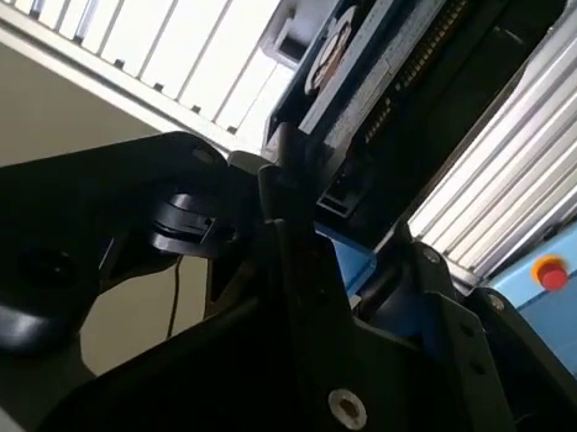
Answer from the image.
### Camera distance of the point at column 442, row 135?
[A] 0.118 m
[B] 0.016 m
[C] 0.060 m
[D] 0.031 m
[A] 0.118 m

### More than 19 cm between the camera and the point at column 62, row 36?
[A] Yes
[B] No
[A] Yes

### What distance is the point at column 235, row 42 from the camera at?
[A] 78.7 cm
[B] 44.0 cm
[B] 44.0 cm

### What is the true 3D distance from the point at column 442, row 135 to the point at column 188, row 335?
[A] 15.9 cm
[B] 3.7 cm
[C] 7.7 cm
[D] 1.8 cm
[C] 7.7 cm

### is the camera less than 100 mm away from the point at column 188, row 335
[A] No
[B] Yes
[B] Yes

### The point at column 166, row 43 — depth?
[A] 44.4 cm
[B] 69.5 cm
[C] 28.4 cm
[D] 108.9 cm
[A] 44.4 cm

